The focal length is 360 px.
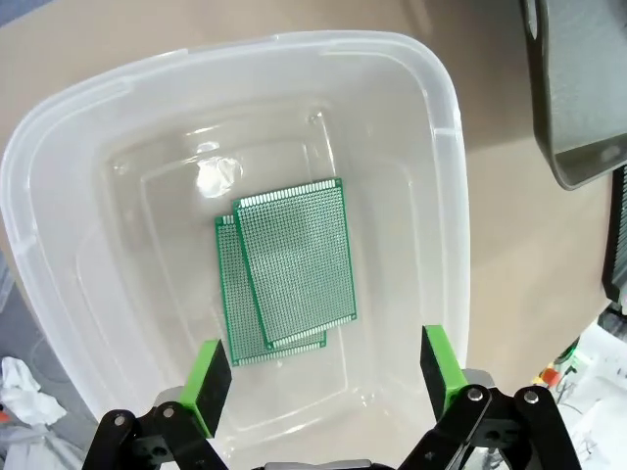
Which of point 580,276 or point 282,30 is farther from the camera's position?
point 580,276

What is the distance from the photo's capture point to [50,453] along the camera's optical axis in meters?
1.08

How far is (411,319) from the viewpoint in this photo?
0.844 feet

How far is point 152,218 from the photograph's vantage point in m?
0.21

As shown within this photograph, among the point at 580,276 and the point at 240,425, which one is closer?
the point at 240,425

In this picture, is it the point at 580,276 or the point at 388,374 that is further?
the point at 580,276

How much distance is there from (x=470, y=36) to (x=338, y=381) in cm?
34.2

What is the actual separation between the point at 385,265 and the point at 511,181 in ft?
0.60

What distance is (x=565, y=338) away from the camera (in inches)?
19.70

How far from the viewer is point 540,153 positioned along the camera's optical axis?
13.34 inches

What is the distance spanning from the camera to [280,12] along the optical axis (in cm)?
20.7

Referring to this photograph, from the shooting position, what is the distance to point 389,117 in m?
0.20

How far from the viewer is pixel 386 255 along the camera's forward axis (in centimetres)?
26.7

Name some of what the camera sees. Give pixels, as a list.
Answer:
- clear box (445, 195)

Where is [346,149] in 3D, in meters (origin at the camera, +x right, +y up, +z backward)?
(0.023, 0.065, -0.249)

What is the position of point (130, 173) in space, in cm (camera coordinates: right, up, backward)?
(-11.5, 4.2, -20.1)

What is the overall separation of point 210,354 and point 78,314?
7.2cm

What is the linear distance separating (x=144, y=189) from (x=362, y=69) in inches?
5.89
